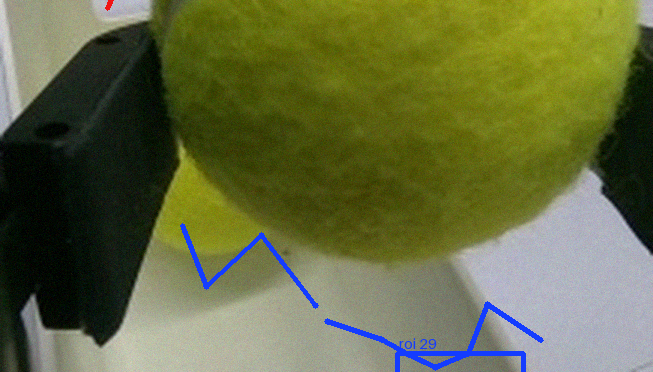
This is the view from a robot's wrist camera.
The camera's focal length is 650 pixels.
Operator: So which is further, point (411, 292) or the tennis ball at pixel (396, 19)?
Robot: Of point (411, 292) and the tennis ball at pixel (396, 19), the more remote from the camera is point (411, 292).
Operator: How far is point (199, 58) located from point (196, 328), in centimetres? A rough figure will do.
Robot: distance from point (199, 58) to point (196, 328) is roughly 19 cm
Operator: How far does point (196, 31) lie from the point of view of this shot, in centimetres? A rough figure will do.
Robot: The estimated depth of point (196, 31) from the camera is 7 cm.
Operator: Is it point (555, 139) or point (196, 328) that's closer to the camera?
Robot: Looking at point (555, 139) and point (196, 328), the camera sits closer to point (555, 139).
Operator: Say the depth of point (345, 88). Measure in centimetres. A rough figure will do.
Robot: The depth of point (345, 88) is 6 cm.
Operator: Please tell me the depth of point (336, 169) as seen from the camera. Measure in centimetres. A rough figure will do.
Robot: From the lens, point (336, 169) is about 7 cm away.
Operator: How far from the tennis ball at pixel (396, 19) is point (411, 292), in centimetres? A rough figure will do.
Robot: Taking depth into account, point (411, 292) and the tennis ball at pixel (396, 19) are 14 cm apart.
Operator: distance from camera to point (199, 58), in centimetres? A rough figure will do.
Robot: Measured from the camera, point (199, 58) is 7 cm away.
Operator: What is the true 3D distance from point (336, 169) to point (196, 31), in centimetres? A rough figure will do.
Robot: Between point (336, 169) and point (196, 31), the distance is 2 cm.
